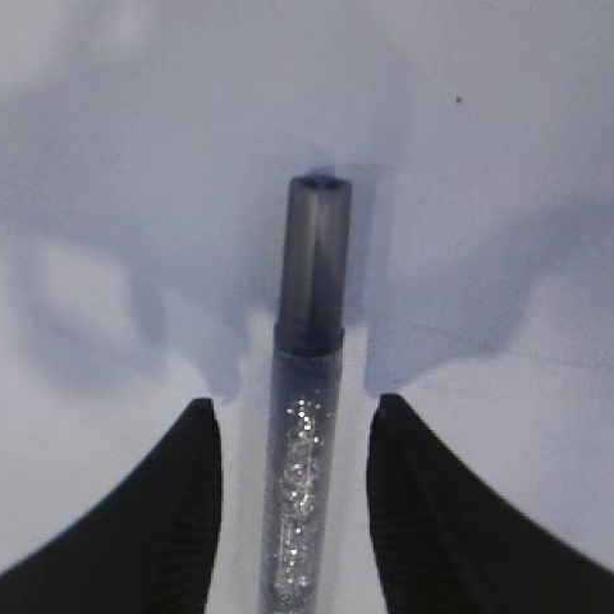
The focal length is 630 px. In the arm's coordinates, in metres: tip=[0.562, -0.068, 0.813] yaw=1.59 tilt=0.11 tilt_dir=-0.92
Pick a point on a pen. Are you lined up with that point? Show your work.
Pen: pixel (307, 436)
Going straight down, the gripper lands at: (292, 395)
Offset right in the picture ≈ 0.004 m
Offset up in the picture ≈ -0.010 m
Picture right, in the arm's axes = (cos(yaw), sin(yaw)) = (cos(1.59), sin(1.59)) = (-0.019, 1.000)
Picture up, in the arm's axes = (-sin(yaw), cos(yaw)) = (-1.000, -0.019)
Move = offset right × picture right + offset up × picture up = 0.004 × (-0.019, 1.000) + (-0.010) × (-1.000, -0.019) = (0.010, 0.004) m
Goal = tip + move = (0.562, -0.068) + (0.010, 0.004) = (0.572, -0.064) m
Length of the move = √(0.010² + 0.004²) = 0.011 m
Lined up (within 0.02 m)? 0.011 < 0.02, so yes
